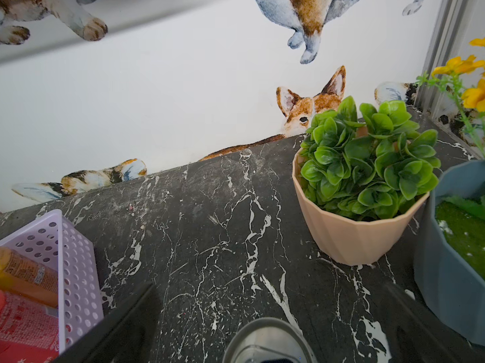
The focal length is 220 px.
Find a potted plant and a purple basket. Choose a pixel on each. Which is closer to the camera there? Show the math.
Potted plant: at (364, 179), depth ≈ 20.8 cm
Purple basket: at (49, 241), depth ≈ 35.7 cm
Compare the depths: 20.8 < 35.7
Closer: potted plant
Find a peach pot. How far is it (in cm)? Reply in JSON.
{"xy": [356, 243], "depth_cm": 22.3}
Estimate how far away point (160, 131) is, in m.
0.474
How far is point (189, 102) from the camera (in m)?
0.443
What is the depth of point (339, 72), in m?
0.448
